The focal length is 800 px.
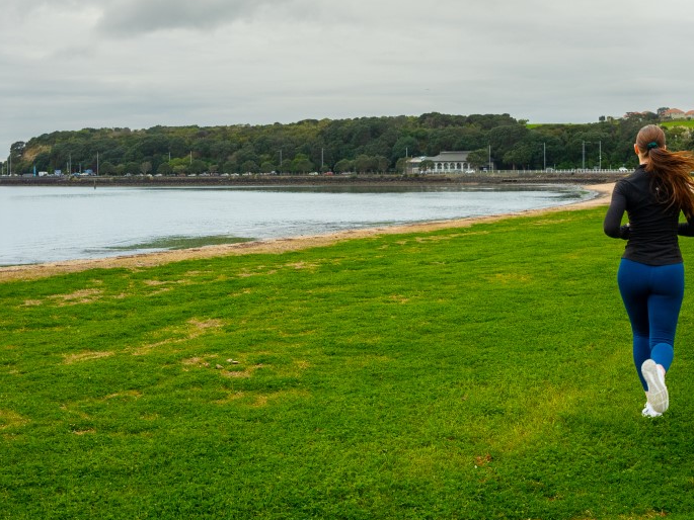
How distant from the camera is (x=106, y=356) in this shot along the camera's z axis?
904cm

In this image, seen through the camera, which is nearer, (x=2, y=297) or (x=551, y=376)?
(x=551, y=376)

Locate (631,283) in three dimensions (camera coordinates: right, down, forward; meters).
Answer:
(2.09, 0.17, 5.74)

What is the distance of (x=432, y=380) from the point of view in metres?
7.35

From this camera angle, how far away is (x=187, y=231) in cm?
3749

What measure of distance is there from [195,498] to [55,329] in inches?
264

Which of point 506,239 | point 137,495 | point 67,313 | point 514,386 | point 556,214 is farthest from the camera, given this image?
point 556,214

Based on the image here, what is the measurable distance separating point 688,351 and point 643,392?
69.5 inches

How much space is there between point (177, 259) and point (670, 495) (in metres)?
16.2

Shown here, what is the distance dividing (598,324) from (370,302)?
3.59m

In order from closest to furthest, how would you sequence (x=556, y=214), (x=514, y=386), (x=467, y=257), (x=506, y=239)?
(x=514, y=386)
(x=467, y=257)
(x=506, y=239)
(x=556, y=214)

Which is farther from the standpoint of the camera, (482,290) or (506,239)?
(506,239)

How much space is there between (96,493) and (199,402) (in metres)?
1.94

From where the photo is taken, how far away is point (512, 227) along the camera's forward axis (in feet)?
90.1

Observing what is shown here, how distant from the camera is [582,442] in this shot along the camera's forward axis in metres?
5.58

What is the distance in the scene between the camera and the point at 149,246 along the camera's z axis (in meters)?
29.7

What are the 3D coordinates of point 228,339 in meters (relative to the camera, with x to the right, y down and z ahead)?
(-1.39, 0.93, 9.65)

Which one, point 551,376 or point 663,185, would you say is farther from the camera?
point 551,376

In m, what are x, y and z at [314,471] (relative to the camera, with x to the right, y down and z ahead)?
(-0.20, 1.37, 5.29)

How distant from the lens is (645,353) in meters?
5.90

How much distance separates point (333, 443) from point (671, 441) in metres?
2.38

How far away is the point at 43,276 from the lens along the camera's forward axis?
16982 mm

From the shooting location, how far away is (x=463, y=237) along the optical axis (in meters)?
23.8
